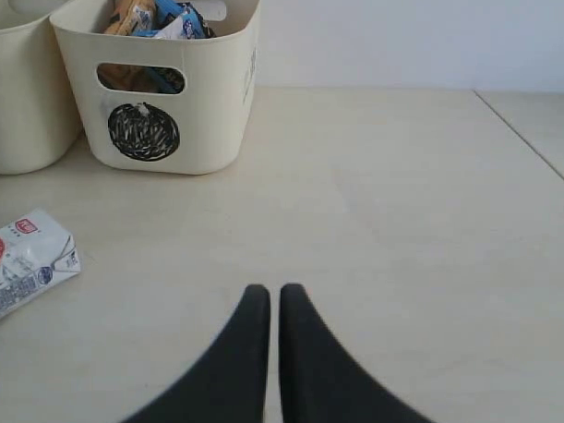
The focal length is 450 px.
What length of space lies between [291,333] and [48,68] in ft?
1.391

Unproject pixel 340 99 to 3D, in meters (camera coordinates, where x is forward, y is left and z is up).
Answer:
(0.648, -0.083, 0.161)

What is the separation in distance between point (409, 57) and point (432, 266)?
0.379 meters

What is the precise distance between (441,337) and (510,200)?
20.9 centimetres

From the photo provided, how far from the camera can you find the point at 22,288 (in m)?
0.330

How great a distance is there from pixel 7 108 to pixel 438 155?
0.449 meters

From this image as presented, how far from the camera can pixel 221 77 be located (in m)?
0.403

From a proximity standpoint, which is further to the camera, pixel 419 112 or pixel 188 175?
pixel 419 112

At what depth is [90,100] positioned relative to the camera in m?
0.418

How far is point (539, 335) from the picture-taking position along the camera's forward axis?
33.8 centimetres

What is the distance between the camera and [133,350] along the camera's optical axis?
0.309 m

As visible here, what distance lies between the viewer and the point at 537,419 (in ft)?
0.942

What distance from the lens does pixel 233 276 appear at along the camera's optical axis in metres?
0.366

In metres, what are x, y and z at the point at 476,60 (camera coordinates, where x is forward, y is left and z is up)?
(0.659, -0.283, 0.220)

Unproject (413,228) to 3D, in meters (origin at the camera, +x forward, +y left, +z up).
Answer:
(0.426, -0.122, -0.016)

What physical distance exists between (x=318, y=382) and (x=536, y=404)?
286mm

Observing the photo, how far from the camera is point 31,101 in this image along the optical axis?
418 mm

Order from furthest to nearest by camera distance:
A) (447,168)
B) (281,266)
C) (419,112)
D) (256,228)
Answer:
(419,112) → (447,168) → (256,228) → (281,266)

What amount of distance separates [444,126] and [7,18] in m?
0.572

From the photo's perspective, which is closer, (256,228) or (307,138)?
(256,228)

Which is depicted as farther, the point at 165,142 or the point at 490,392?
the point at 165,142

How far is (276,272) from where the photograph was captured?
1.219 feet

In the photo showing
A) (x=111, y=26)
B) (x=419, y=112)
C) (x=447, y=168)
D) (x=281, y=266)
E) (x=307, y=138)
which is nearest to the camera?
(x=281, y=266)
